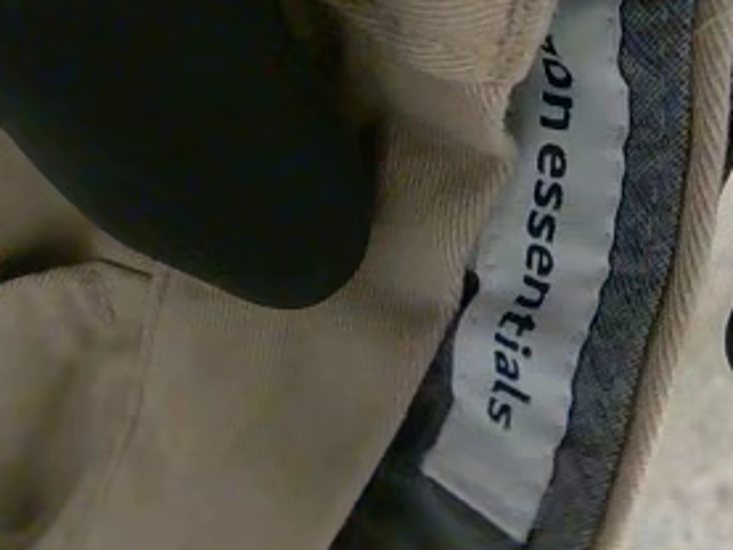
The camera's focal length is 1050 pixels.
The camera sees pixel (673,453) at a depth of 65.9cm.
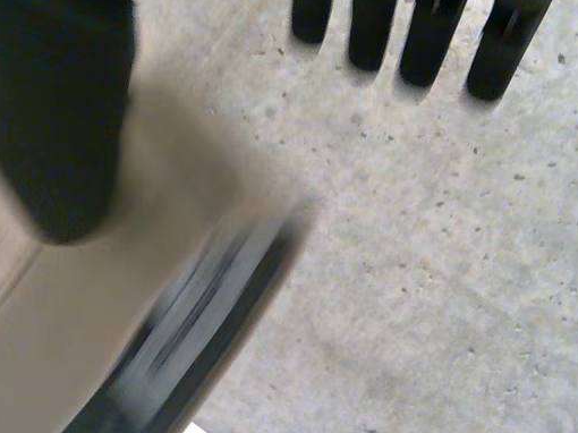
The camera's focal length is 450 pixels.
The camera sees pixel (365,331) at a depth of 51.6cm.
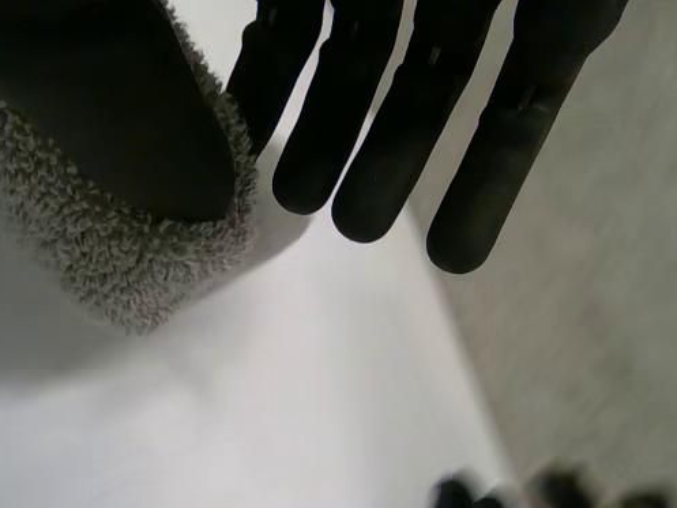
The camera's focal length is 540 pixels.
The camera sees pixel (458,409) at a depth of 59.6cm.
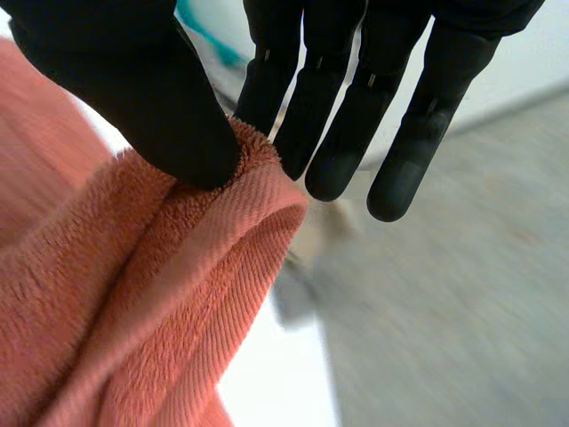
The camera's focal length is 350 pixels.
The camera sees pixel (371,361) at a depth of 61.5cm.
